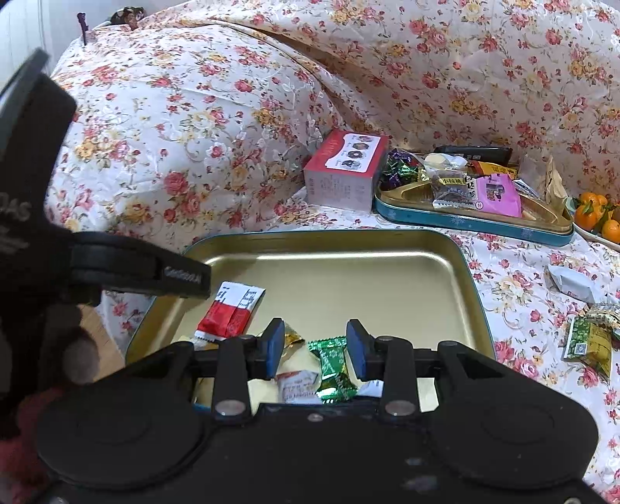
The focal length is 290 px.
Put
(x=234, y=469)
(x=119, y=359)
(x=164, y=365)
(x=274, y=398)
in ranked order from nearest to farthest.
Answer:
(x=234, y=469) → (x=164, y=365) → (x=274, y=398) → (x=119, y=359)

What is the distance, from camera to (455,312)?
0.253m

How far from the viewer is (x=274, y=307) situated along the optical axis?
28.9cm

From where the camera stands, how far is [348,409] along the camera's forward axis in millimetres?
56

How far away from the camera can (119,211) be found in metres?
0.232

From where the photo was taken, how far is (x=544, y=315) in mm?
227

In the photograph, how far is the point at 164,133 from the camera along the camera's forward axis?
0.880ft

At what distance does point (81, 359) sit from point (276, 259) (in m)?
0.259

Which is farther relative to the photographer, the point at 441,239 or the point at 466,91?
the point at 466,91

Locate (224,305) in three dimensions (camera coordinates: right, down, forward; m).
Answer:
(-0.093, 0.051, 0.275)

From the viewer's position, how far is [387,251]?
0.323 m

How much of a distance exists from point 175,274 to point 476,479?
13.1 centimetres

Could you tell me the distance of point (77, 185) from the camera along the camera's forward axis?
216mm

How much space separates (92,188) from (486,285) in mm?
428

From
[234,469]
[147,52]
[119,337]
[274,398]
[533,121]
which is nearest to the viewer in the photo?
[234,469]

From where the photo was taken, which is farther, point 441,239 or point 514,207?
point 514,207

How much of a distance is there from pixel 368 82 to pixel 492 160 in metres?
0.250

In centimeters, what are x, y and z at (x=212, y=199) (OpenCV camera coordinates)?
(-12.2, -6.5, 31.8)

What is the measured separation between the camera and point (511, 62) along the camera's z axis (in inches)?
11.02

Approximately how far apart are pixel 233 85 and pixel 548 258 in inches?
18.35

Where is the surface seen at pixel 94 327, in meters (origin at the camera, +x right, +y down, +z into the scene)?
(-1.043, 0.342, 1.021)

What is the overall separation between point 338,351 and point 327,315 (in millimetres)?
55

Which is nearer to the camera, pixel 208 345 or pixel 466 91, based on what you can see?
pixel 208 345
